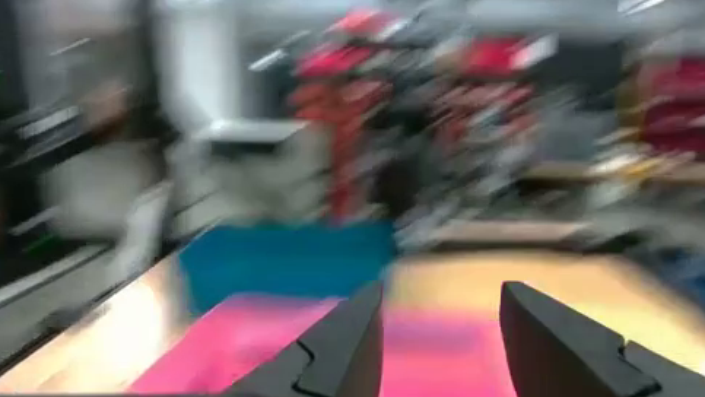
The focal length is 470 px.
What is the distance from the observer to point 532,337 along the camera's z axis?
3.27 inches

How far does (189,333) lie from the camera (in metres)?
0.411

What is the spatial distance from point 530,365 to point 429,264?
651mm

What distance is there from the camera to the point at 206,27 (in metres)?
3.628

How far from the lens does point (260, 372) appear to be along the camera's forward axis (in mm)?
64

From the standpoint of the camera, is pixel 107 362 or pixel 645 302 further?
pixel 645 302

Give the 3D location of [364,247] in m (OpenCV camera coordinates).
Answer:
(0.018, 0.070, 0.674)

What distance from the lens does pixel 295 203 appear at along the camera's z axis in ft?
9.814

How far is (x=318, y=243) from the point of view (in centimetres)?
68.5

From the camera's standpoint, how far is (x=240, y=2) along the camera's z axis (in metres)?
3.584

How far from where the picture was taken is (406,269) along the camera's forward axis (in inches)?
28.00

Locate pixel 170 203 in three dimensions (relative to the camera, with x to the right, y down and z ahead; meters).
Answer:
(-0.281, 0.009, 0.764)

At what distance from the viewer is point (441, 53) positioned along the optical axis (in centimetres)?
229.1

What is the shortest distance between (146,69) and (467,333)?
602 millimetres

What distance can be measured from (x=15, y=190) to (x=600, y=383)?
901 mm

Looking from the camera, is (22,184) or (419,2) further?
(419,2)

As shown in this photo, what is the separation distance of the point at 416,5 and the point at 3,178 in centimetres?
323.1

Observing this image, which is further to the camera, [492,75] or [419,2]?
[419,2]

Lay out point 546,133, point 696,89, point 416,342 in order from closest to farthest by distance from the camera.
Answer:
point 416,342 < point 546,133 < point 696,89

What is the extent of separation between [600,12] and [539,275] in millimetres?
3470

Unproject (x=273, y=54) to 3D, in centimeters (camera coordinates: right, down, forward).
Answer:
(-56.8, -105.7, 358.8)

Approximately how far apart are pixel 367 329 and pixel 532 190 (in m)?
2.697

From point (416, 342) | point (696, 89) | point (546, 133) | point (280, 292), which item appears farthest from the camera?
point (696, 89)
